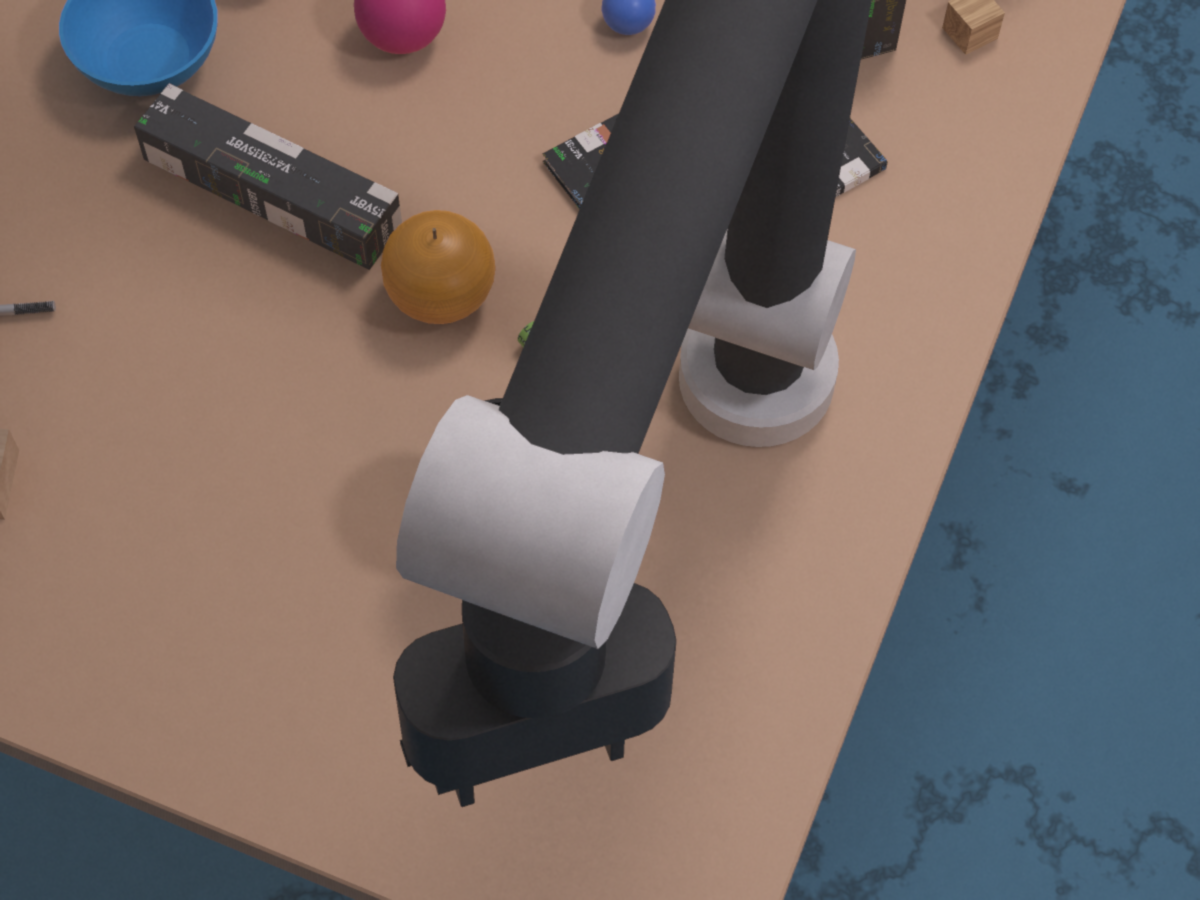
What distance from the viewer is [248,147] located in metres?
1.493

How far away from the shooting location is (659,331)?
0.877 metres

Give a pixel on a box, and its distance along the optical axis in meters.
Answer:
(269, 176), 1.482 meters

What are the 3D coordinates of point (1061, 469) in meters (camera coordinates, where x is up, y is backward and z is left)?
(-0.020, -2.195, -0.470)

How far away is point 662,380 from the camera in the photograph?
2.910ft

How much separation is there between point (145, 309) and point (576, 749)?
23.69 inches

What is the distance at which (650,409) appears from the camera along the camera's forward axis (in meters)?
0.884

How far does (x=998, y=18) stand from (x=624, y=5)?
10.73 inches

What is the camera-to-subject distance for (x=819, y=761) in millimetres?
1328

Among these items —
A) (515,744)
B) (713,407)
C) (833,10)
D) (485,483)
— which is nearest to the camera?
(485,483)

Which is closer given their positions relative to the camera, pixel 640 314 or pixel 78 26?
pixel 640 314

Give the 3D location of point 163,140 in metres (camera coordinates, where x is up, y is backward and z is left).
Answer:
(0.215, -1.496, 0.303)

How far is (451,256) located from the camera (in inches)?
55.87

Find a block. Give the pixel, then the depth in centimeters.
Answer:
(973, 23), 156.3 centimeters

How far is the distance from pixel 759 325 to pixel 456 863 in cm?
37.4

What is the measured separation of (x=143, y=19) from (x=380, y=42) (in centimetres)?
18.4

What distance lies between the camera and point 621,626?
39.19 inches

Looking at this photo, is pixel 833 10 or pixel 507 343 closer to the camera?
pixel 833 10

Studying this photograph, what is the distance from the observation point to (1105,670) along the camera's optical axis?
2092 mm
